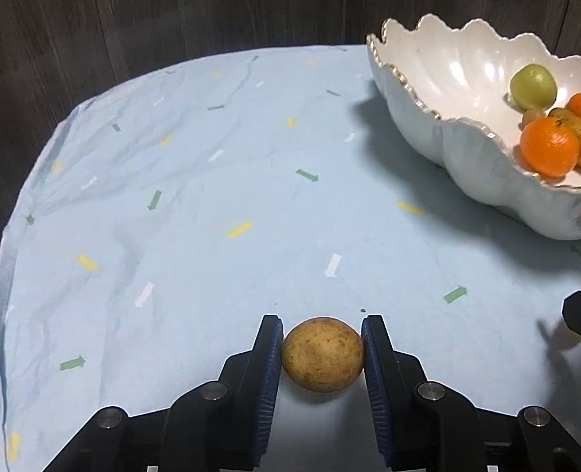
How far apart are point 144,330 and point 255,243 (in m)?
0.073

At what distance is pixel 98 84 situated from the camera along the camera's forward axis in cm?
36.3

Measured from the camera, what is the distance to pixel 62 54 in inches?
11.98

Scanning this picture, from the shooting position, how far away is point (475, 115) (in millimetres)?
267

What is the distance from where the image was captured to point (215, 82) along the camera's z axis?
31.4cm

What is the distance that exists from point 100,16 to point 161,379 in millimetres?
399

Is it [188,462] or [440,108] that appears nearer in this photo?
[188,462]

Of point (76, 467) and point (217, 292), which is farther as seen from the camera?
point (217, 292)

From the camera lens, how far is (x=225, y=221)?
0.196 meters

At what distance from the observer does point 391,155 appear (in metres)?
0.233

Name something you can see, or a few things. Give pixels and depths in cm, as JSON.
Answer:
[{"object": "bowl", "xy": [447, 87], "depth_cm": 28.0}, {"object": "light blue cloth", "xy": [211, 202], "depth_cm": 20.6}, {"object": "round speckled tan fruit", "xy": [322, 352], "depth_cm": 10.1}]

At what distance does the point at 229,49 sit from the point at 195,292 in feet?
1.418

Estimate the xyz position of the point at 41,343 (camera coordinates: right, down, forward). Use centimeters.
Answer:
(-13.1, 5.5, 14.4)

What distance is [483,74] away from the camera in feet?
0.934

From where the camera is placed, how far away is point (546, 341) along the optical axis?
13.7 cm

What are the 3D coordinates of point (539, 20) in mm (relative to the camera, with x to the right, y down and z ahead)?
(334, -301, 325)

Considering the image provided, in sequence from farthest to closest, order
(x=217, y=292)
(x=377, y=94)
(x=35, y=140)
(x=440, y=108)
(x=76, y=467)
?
1. (x=35, y=140)
2. (x=377, y=94)
3. (x=440, y=108)
4. (x=217, y=292)
5. (x=76, y=467)

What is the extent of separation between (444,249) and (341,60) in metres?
0.257
